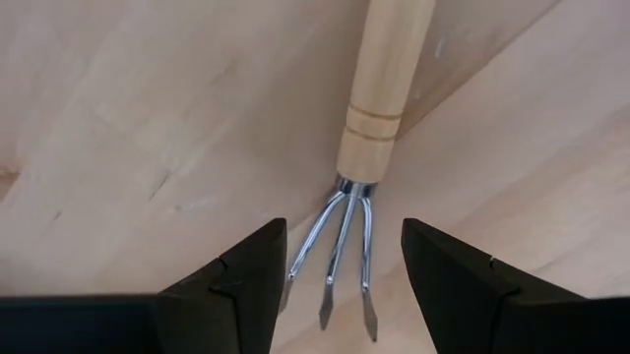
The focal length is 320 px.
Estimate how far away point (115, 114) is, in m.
0.119
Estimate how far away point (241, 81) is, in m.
0.115
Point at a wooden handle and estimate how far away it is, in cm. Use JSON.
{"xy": [399, 18], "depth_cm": 9.4}
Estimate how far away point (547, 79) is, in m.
0.118
